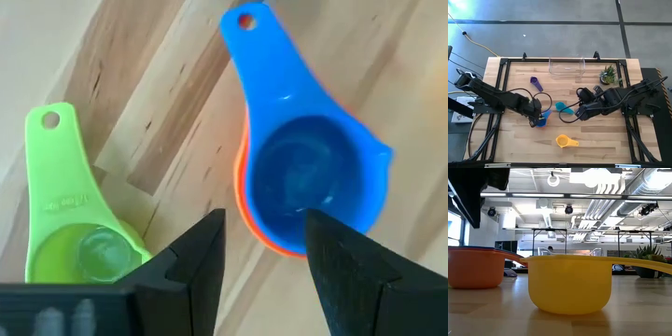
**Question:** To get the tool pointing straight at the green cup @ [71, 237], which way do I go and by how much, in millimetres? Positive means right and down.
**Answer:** (-114, 45)

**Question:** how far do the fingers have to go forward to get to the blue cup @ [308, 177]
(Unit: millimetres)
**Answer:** 83

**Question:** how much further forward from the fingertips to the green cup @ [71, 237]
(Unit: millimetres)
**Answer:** 61

